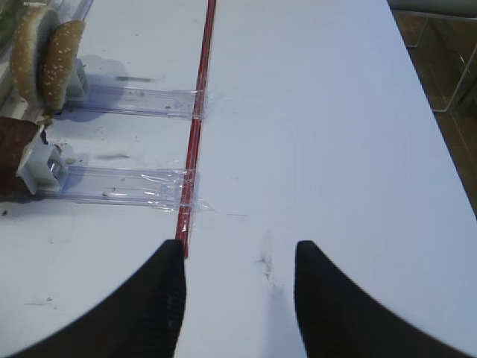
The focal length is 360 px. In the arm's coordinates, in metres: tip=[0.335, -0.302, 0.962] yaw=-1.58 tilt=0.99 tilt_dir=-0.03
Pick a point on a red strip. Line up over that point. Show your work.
Red strip: pixel (197, 127)
Where the gripper would land: (228, 352)
Offset right in the image ≈ -0.037 m
Offset up in the image ≈ 0.210 m
Image right, in the arm's axes = (cos(yaw), sin(yaw)) = (cos(-1.58), sin(-1.58)) = (-0.009, -1.000)
Image up, in the arm's axes = (-sin(yaw), cos(yaw)) = (1.000, -0.009)
Move = offset right · image right + offset up · image up = -0.037 · (-0.009, -1.000) + 0.210 · (1.000, -0.009) = (0.210, 0.035) m
Target = tip + move = (0.335, -0.302) + (0.210, 0.035) = (0.545, -0.267) m
Distance to move = √(0.210² + 0.035²) = 0.213 m
Lined up to begin with (within 0.02 m)? 0.213 ≥ 0.02, so no
